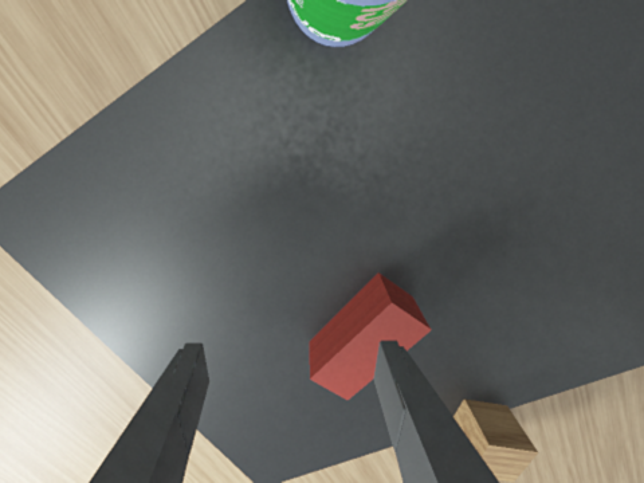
In the depth comparison of the block at (361, 334) and point (264, 81), the closer one is point (264, 81).
Point (150, 281) is at a depth of 177mm.
From where the picture was taken, point (101, 129) is about 141mm away.
From where the picture was taken, point (326, 376) is about 177mm away.
